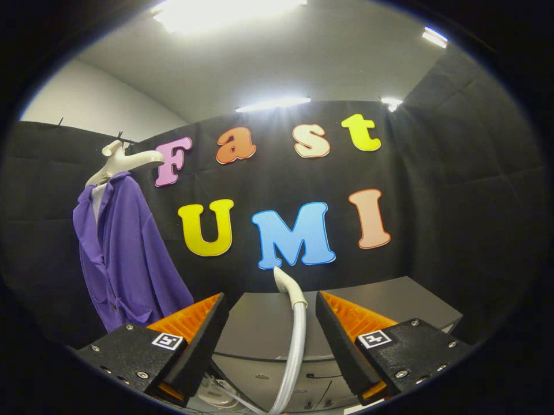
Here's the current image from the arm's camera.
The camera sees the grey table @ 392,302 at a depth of 321 millimetres.
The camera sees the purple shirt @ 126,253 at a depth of 306 millimetres.
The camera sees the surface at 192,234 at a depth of 908 millimetres.
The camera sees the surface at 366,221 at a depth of 724 millimetres.
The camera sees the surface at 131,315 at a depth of 258 millimetres.
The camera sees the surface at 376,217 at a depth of 713 millimetres.
